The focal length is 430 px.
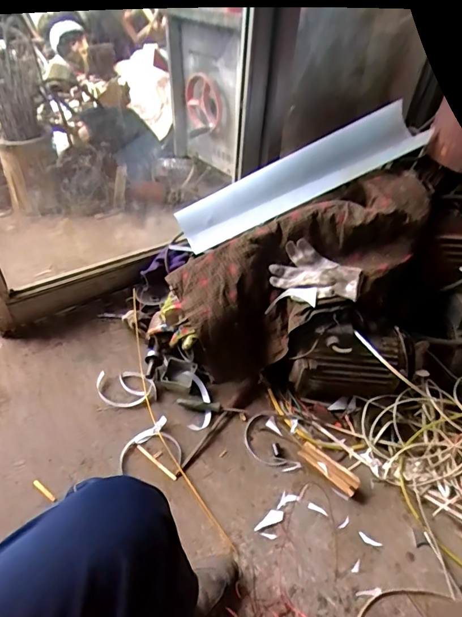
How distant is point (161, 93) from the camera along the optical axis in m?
1.60

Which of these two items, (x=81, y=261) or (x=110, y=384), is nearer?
(x=110, y=384)

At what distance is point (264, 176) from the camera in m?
1.07

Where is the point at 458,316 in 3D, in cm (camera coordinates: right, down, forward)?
(52.1, 1.7, 97.9)

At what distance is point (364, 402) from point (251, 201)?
558mm

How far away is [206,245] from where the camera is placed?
40.92 inches

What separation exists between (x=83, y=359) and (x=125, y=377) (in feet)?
0.40

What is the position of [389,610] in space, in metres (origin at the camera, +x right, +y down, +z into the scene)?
(0.276, 0.524, 0.745)

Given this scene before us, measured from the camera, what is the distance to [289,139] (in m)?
1.18

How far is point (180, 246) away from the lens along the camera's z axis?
3.573 ft

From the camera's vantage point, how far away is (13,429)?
937 mm

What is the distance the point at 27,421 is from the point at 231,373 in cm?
46.7

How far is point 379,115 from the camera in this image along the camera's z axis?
3.376 feet

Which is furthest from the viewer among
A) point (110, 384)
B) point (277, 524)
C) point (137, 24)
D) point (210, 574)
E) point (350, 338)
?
point (137, 24)

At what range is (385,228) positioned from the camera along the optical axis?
35.40 inches

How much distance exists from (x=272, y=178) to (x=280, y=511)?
75.7 centimetres

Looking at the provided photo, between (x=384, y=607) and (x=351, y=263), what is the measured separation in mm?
655

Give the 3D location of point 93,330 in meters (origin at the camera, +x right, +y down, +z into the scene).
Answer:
(-0.364, 0.059, 1.132)

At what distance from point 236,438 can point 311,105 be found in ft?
3.00

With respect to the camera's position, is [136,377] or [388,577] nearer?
[388,577]

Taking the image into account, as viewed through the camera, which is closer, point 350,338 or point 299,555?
point 299,555

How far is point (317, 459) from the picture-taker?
901 millimetres

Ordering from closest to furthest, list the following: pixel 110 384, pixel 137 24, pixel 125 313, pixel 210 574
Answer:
pixel 210 574, pixel 110 384, pixel 125 313, pixel 137 24
